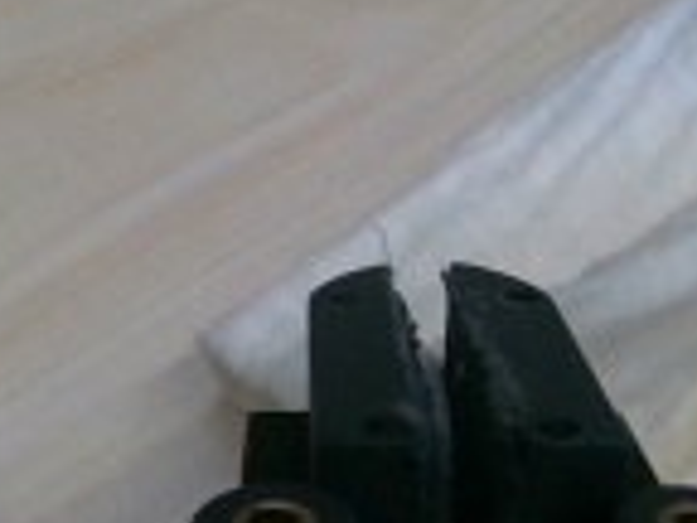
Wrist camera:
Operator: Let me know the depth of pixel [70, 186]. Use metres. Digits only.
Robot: 0.171
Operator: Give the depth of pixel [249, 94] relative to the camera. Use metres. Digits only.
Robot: 0.182
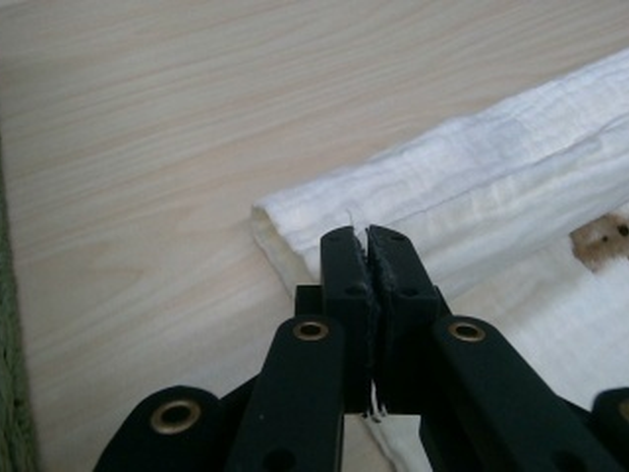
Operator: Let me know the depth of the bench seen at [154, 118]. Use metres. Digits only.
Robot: 0.230
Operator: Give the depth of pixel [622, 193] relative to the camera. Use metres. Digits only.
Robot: 0.180
